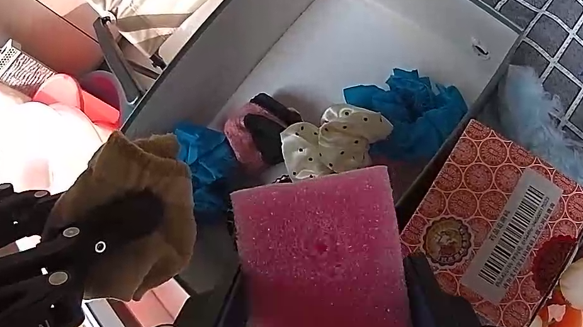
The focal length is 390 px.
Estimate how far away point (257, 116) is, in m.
0.31
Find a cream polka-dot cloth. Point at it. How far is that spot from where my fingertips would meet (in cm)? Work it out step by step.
Where the fingertips would meet: pixel (329, 267), depth ≈ 12.9 cm
Cream polka-dot cloth: pixel (332, 148), depth ≈ 25.5 cm
Ahead = object depth - fingertip depth = 25.5 - 12.9 = 12.6 cm
Right of the fingertips ≈ 0.3 cm
Down from the fingertips ≈ -4.5 cm
Total distance = sqrt(ahead^2 + right^2 + down^2) = sqrt(12.6^2 + 0.3^2 + (-4.5)^2) = 13.4 cm
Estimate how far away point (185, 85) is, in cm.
30.6
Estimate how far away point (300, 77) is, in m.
0.36
